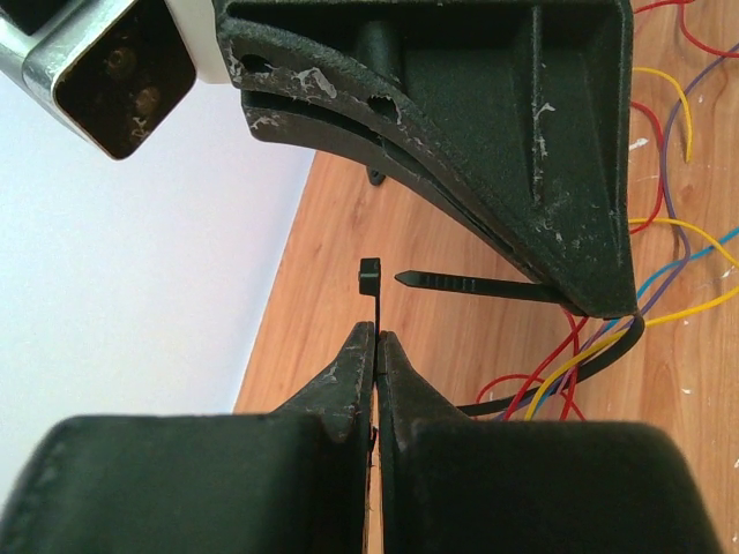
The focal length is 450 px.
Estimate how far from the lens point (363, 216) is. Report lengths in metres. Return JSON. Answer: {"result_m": 0.444}
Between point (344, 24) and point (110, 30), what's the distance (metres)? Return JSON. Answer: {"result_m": 0.062}
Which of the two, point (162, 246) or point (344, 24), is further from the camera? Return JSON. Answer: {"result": "point (162, 246)"}
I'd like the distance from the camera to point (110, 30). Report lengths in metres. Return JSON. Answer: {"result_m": 0.114}
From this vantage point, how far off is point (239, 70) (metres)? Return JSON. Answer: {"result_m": 0.107}
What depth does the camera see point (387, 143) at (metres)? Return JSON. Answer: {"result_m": 0.123}
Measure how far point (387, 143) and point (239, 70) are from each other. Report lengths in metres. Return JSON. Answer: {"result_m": 0.041}
